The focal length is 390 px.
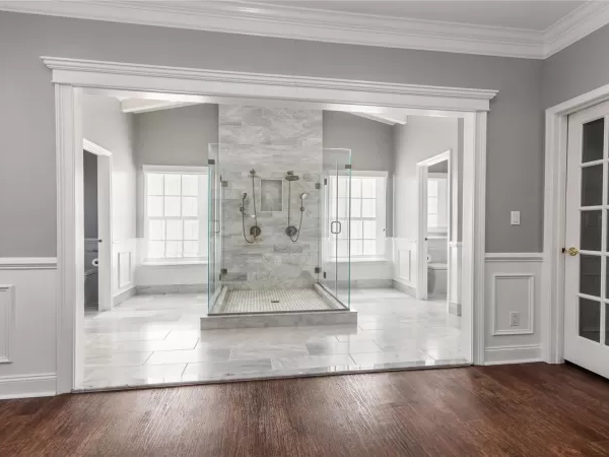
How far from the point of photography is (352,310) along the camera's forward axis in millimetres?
4375

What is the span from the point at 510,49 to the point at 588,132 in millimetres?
845

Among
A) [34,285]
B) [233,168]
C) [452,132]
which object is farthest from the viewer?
[233,168]

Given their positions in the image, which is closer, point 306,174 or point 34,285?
point 34,285

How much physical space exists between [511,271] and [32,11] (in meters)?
3.72

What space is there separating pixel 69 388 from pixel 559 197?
3659 millimetres

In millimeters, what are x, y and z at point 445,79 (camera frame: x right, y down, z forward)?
(1048, -1106, 2880)

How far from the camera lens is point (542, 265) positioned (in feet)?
9.85

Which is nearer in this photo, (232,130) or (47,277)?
(47,277)

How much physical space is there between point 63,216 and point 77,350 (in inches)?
34.0

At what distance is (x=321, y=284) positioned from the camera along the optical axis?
5511mm

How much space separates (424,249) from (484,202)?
108 inches

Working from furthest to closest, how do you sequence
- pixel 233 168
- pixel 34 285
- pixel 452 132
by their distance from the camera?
pixel 233 168 → pixel 452 132 → pixel 34 285

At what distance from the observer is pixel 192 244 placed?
6205mm

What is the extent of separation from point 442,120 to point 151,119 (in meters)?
4.17

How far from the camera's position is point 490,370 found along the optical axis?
285cm

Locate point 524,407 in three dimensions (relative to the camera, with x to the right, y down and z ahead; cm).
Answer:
(128, 105, 225)

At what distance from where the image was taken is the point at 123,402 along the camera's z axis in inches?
92.9

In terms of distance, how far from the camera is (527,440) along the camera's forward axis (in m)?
1.91

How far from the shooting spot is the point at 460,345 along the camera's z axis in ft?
11.2

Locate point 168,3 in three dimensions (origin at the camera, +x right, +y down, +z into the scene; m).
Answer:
(-0.87, -1.45, 2.55)

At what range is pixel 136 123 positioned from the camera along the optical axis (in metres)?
5.90

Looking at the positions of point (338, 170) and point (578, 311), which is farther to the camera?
point (338, 170)
